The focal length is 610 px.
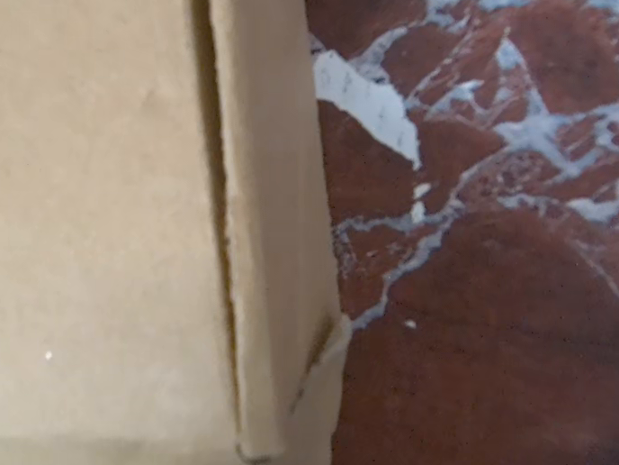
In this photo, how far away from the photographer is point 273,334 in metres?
0.08

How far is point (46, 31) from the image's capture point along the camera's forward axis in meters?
0.08

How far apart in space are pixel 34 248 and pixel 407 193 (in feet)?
0.23

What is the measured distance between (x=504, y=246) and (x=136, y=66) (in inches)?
2.99

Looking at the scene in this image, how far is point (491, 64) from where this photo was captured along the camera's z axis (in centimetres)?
11.7

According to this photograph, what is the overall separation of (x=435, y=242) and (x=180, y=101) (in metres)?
0.06

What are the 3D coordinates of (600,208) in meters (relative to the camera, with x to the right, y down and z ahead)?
(0.050, -0.004, 0.117)

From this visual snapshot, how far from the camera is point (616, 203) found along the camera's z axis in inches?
4.57

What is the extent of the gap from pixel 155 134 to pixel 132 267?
1.7 cm

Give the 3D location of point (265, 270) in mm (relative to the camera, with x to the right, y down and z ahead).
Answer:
(-6, 5, 82)

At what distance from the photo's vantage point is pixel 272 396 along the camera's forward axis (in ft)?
0.27

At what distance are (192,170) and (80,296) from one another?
0.080 feet

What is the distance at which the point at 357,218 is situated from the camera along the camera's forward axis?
0.412ft

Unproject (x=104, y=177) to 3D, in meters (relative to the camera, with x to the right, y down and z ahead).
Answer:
(-0.029, -0.007, 0.081)

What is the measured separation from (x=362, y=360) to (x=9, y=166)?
3.07 inches

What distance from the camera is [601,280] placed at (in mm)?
118

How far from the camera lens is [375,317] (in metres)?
0.13

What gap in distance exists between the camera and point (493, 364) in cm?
12.4
